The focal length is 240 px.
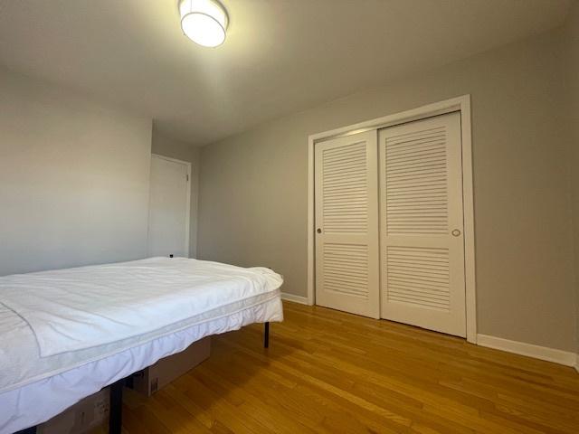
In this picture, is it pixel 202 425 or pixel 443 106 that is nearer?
pixel 202 425

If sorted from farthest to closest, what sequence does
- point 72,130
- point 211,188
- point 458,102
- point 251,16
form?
1. point 211,188
2. point 72,130
3. point 458,102
4. point 251,16

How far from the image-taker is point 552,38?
1689 millimetres

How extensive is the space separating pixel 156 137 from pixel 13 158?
1.71m

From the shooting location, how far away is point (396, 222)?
2.33 meters

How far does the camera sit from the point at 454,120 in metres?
2.06

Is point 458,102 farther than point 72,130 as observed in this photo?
No

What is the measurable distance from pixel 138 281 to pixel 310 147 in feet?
7.27

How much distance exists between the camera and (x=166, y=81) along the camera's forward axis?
2.35 metres

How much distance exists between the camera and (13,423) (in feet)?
2.27

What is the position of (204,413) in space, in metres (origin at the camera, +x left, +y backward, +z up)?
(0.42, -1.17, -0.98)

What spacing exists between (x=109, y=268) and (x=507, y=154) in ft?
10.9

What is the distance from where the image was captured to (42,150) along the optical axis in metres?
2.30

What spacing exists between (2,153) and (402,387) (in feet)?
12.0

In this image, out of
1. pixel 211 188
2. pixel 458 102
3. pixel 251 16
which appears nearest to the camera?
pixel 251 16

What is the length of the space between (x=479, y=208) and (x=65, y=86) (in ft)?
13.4

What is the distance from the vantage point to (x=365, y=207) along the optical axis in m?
2.50

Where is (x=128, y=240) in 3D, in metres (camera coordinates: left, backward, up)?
(1.97, -2.87, -0.29)

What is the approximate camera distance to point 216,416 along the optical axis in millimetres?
1151

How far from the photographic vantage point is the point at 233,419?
44.5 inches

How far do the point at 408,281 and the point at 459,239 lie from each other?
589 millimetres

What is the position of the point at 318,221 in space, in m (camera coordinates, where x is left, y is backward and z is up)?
(-0.35, -2.83, -0.05)

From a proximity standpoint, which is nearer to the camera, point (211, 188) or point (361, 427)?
point (361, 427)
